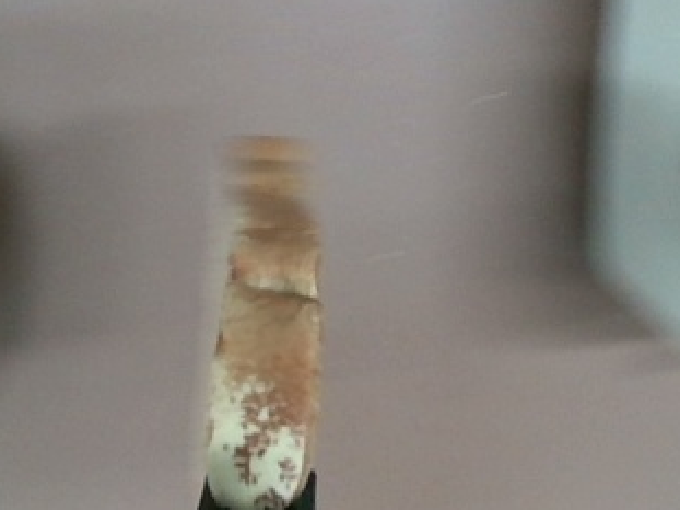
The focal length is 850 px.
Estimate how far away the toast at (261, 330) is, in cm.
16.2
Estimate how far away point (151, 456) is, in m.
0.533
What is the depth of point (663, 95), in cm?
41.6
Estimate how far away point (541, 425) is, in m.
0.551
